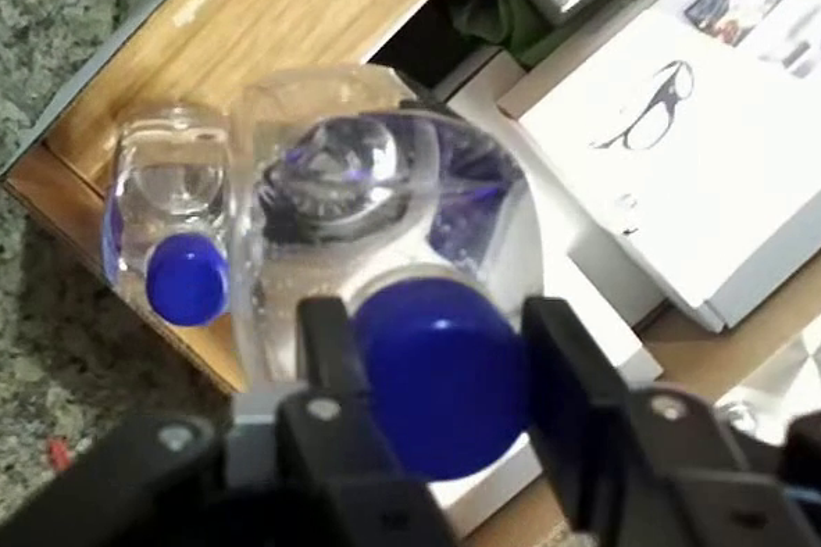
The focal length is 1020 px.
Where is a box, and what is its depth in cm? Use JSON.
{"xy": [756, 88], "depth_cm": 47.9}
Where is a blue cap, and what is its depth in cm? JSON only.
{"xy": [441, 349], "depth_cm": 15.8}
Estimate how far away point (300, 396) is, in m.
0.133
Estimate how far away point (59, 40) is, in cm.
65.9
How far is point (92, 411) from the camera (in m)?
0.617
